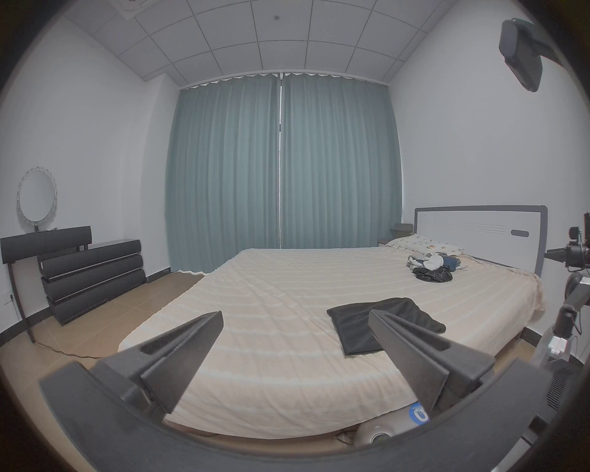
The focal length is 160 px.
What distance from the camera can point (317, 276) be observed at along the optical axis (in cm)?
85.2

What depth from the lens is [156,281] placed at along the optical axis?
1565 millimetres

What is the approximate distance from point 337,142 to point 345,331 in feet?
6.848

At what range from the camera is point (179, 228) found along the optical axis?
1.873 metres

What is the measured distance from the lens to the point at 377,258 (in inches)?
46.69

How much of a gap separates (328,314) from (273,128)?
2109 mm

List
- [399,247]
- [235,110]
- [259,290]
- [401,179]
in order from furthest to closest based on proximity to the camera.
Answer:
[401,179], [235,110], [399,247], [259,290]

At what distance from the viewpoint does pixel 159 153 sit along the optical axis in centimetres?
158.1

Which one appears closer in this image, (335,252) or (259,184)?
(335,252)

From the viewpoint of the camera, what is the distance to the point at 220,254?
1.949 m

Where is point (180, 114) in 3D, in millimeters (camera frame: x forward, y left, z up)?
(1670, 1677, 1796)

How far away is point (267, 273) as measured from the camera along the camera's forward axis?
90.4 centimetres

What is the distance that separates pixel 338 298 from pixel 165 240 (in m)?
2.325

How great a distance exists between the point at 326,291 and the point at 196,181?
2.057 metres

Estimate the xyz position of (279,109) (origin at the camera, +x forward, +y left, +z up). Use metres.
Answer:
(1.742, 0.191, 1.655)

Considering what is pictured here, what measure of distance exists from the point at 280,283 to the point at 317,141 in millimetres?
1811

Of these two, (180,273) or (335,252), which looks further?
(180,273)

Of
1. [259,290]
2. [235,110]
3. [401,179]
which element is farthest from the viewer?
[401,179]

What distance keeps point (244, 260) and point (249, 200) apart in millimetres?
942

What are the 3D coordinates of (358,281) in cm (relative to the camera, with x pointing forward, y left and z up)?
(76.3, -32.4, -23.1)

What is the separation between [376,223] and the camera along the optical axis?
1991 millimetres

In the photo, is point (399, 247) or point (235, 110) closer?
point (399, 247)

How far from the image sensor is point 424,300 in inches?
19.73
